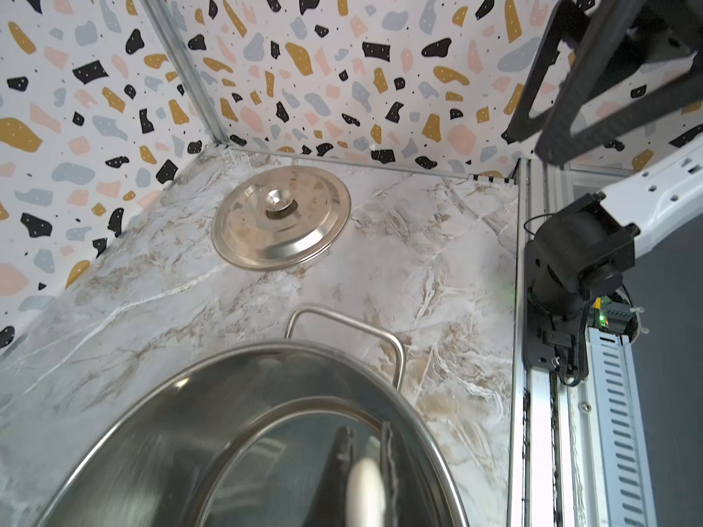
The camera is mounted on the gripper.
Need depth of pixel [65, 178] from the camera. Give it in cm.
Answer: 53.0
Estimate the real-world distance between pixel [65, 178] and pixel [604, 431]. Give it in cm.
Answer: 84.4
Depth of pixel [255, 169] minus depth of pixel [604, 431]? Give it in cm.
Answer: 36.2
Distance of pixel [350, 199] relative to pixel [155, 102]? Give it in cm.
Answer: 44.7
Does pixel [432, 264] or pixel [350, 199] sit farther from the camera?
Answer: pixel [350, 199]
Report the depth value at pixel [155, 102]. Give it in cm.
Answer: 64.3
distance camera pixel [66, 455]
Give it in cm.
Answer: 36.8
